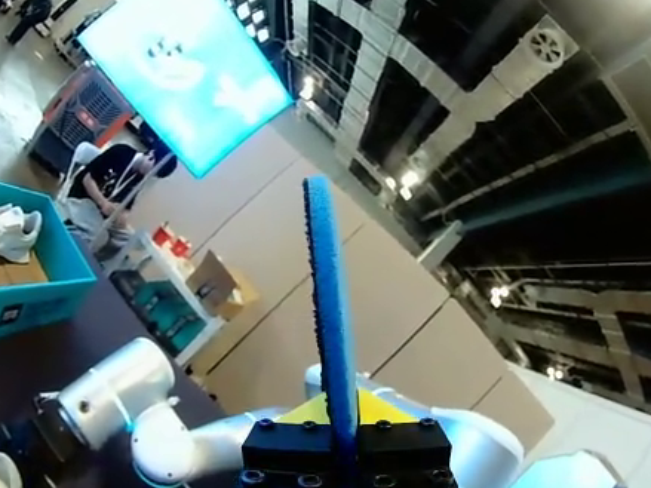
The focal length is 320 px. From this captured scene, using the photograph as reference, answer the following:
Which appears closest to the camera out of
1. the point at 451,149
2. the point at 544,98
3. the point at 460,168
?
the point at 544,98

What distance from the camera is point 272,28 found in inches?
265.49

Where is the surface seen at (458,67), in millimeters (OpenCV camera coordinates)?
(2125, -2983, 4271)

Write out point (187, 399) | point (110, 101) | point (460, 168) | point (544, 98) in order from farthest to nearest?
1. point (460, 168)
2. point (544, 98)
3. point (110, 101)
4. point (187, 399)

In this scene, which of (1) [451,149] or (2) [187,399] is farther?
(1) [451,149]

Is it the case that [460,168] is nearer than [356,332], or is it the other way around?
[356,332]

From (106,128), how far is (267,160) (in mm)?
1749

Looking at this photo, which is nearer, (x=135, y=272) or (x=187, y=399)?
(x=187, y=399)

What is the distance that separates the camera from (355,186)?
30.061 feet

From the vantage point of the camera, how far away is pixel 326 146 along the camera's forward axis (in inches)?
360.33

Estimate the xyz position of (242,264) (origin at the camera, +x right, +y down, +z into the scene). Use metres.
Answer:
(-0.610, 0.146, 2.246)

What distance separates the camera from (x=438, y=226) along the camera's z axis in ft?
27.665

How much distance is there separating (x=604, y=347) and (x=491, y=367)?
6219 millimetres

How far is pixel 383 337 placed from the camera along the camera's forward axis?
200.6 centimetres

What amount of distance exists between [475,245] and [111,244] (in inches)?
308.47

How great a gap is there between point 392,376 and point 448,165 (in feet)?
19.004

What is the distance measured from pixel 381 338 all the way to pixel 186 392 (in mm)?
1457

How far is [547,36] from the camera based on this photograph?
8.330 ft

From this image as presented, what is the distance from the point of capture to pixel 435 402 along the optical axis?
1879mm

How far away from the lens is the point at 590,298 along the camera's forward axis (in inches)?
187.33

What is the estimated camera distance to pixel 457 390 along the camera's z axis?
1893 millimetres

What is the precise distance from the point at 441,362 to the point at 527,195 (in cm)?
473.0

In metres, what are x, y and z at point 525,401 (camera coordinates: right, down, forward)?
(1.555, 1.208, 1.856)
